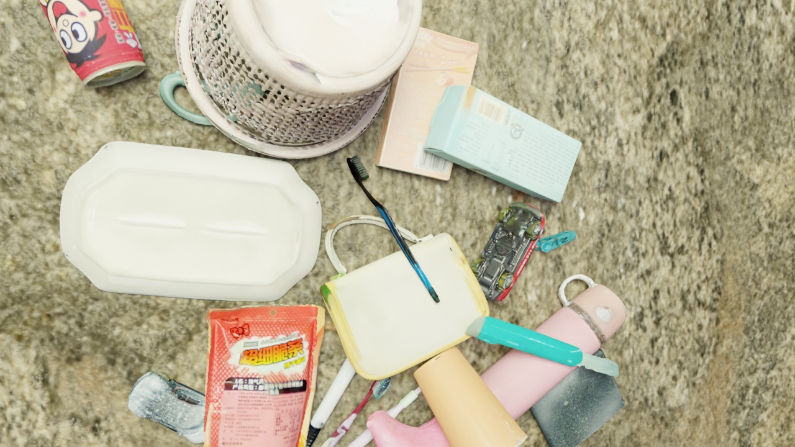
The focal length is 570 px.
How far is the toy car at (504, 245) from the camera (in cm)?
66.8
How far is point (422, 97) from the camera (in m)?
0.626
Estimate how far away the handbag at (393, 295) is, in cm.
64.3
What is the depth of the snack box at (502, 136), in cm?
63.5
